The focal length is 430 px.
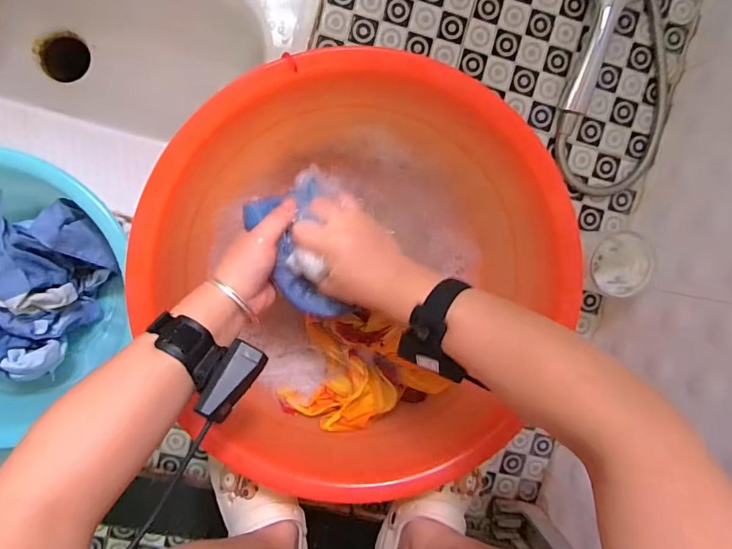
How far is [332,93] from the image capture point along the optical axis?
18.03 inches

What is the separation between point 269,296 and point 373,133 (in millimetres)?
246

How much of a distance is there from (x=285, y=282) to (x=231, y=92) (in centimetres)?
18.4

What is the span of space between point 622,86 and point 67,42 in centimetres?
81.9

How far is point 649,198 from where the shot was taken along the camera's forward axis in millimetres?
578

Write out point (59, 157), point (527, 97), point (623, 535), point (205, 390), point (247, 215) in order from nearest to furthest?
point (623, 535)
point (205, 390)
point (247, 215)
point (59, 157)
point (527, 97)

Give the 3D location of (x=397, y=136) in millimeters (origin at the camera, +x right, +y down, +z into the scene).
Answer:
(37, -169, 526)

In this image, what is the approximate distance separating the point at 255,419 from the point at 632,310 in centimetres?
48.1

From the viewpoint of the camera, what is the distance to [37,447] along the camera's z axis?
10.63 inches

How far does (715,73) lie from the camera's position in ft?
1.731

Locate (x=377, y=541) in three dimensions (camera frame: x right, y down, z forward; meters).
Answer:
(0.014, 0.363, 0.584)

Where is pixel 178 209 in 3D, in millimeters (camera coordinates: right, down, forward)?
(-194, -68, 432)

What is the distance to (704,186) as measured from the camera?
0.504 m

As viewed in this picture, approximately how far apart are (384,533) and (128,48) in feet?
2.762

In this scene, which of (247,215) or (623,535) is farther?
(247,215)

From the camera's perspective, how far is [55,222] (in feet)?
1.401

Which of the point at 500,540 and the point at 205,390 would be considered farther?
the point at 500,540

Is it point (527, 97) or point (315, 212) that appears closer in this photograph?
point (315, 212)

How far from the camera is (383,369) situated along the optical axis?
54.3 cm

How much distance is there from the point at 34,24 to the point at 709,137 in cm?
90.9

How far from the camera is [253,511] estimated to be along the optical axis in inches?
19.98

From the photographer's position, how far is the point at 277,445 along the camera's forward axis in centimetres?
48.3

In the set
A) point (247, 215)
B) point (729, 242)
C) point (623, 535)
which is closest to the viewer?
point (623, 535)
